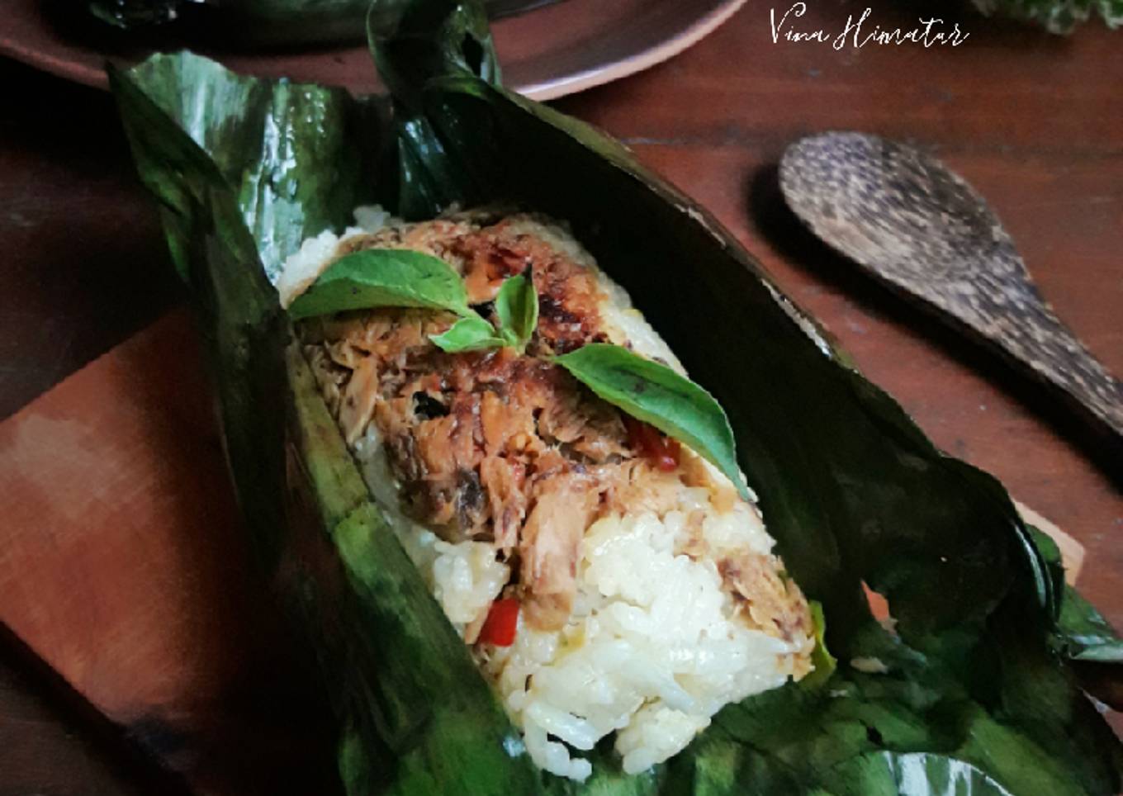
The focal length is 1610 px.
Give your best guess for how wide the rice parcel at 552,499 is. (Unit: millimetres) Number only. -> 58
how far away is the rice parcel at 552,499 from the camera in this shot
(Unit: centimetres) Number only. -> 28.2
